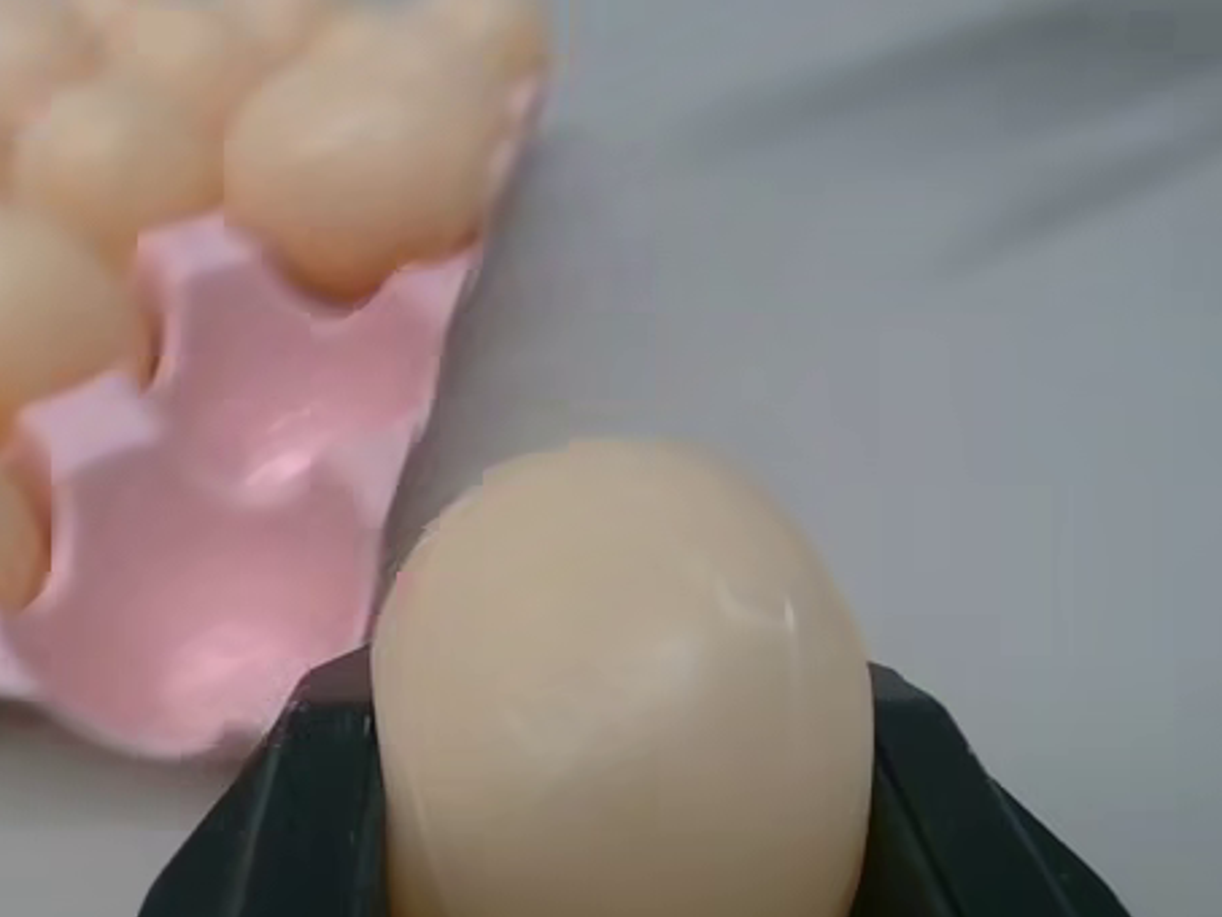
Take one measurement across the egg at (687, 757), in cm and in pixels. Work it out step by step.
Physical size: about 3.4 cm
Edges: (386, 781), (870, 744)
Apparent size = sqrt((870 - 386)^2 + (781 - 744)^2) = 485 px
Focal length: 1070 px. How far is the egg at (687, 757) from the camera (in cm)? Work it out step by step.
Depth = focal length * physical size / apparent size = 1070 * 3.4 / 485 = 7.5 cm
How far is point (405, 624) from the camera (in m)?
0.08
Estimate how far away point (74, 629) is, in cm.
14.4
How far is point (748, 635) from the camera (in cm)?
7.1
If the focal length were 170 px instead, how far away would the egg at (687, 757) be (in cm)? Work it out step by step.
Depth = focal length * physical size / apparent size = 170 * 3.4 / 485 = 1.2 cm
